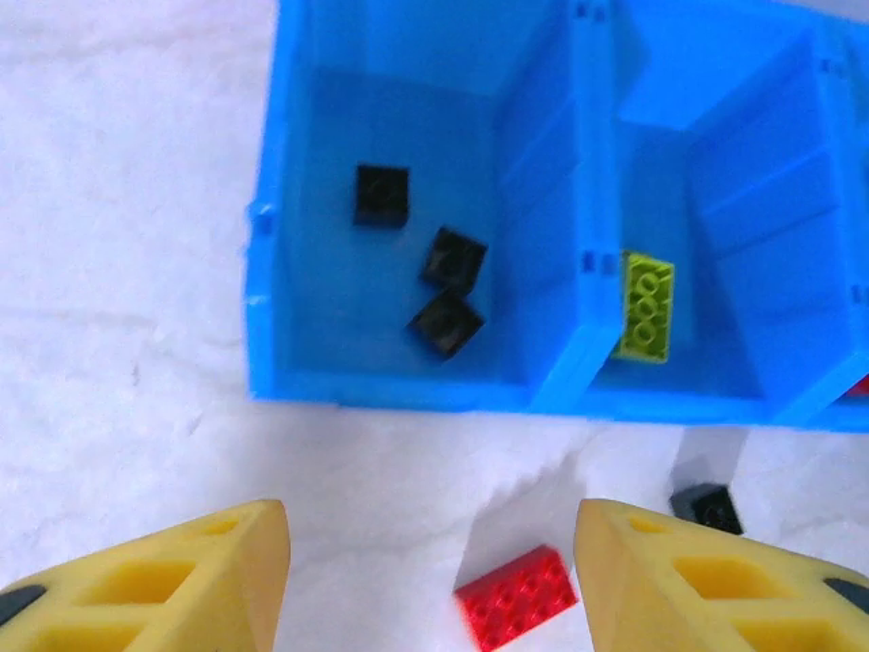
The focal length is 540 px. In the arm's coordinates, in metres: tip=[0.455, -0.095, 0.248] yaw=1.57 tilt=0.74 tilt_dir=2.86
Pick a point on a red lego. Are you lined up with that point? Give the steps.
Red lego: pixel (526, 591)
Going straight down, the gripper lands at: (332, 486)
Gap right in the image ≈ 0.107 m
Gap up in the image ≈ -0.058 m
Image right, in the arm's axes = (cos(yaw), sin(yaw)) = (cos(1.57), sin(1.57)) = (0.001, 1.000)
Image up, in the arm's axes = (-sin(yaw), cos(yaw)) = (-1.000, 0.001)
Move = gap right × image right + gap up × image up = 0.107 × (0.001, 1.000) + (-0.058) × (-1.000, 0.001) = (0.058, 0.107) m
Target = tip + move = (0.455, -0.095) + (0.058, 0.107) = (0.513, 0.012) m
Distance to move = √(0.058² + 0.107²) = 0.122 m
Lined up (within 0.02 m)? 0.122 ≥ 0.02, so no
